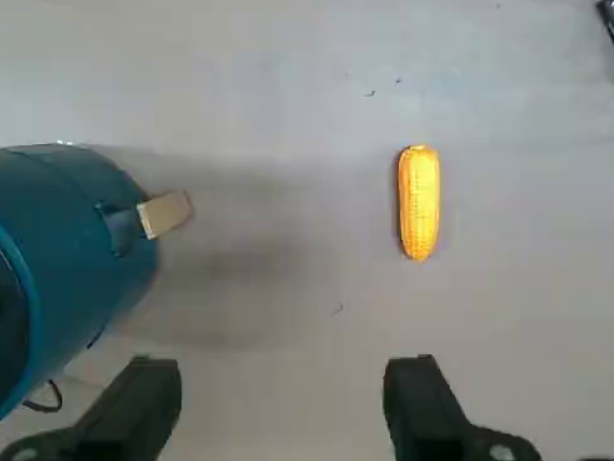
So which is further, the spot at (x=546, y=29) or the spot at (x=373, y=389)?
The spot at (x=373, y=389) is farther.
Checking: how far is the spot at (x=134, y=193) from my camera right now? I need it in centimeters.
About 55.1 cm from the camera.
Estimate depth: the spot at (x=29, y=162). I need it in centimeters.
About 42.7 cm.
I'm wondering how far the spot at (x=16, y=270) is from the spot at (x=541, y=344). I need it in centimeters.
59.1 cm
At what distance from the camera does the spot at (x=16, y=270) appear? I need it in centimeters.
Depth: 34.1 cm.
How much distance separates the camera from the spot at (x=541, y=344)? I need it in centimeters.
Around 61.9 cm.
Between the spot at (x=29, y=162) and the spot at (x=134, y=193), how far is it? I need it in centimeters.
Looks like 13.5 cm.
